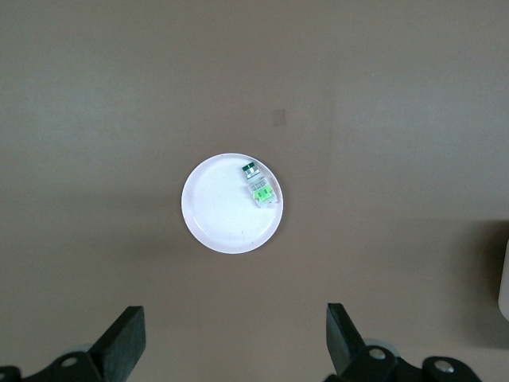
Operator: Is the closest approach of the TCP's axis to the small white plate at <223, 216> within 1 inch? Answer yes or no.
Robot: no
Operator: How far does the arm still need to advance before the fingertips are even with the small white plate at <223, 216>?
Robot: Looks like 41.6 centimetres.
